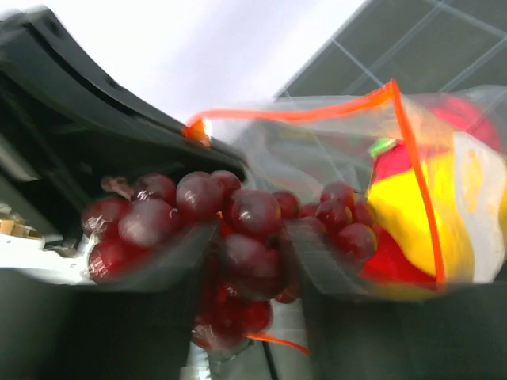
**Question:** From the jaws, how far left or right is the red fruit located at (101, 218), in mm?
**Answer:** 65 millimetres left

